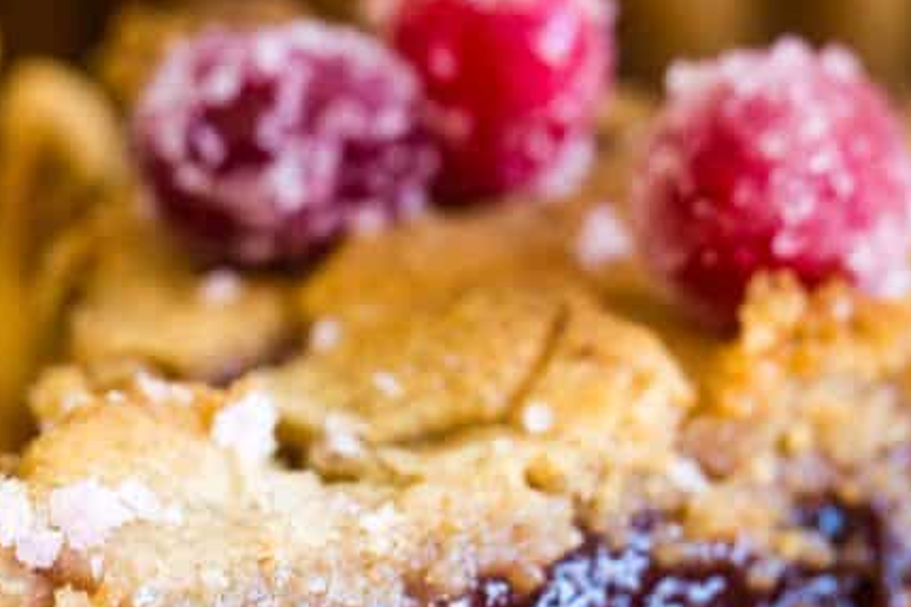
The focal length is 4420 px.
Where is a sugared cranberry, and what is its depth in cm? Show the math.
Pixel: (284, 137)
Edge pixels: (135, 143), (428, 135)
Size in pixels = √((428 - 135)² + (143 - 135)²) = 293 px
Actual size ≈ 1.7 cm
Distance from the camera = focal length × actual size / size in pixels = 4420 × 1.7 / 293 = 25.6 cm
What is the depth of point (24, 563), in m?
0.235
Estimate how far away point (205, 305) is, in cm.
26.5
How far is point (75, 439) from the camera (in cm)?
24.4
